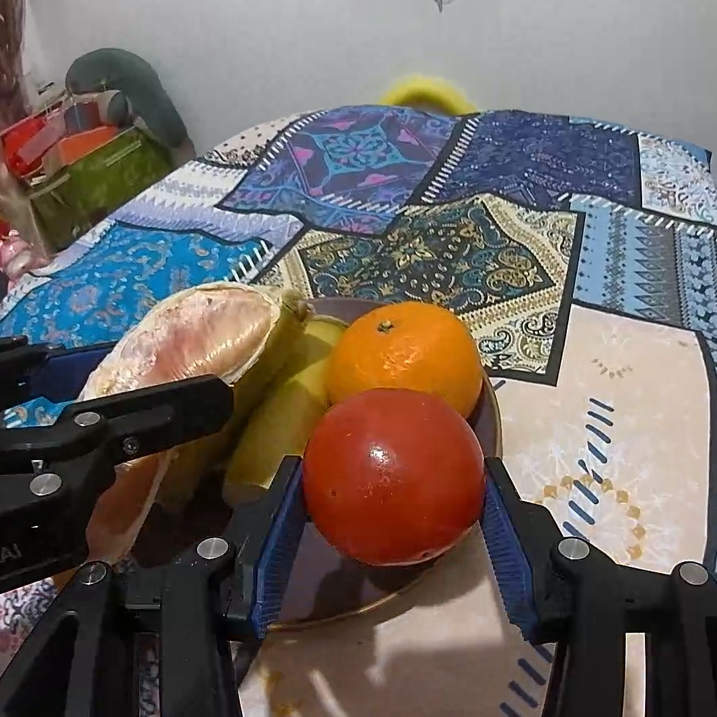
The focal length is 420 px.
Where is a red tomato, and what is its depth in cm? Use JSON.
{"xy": [391, 463], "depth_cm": 9.3}
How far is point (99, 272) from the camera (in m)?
0.32
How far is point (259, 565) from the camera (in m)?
0.07
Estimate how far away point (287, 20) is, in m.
0.91
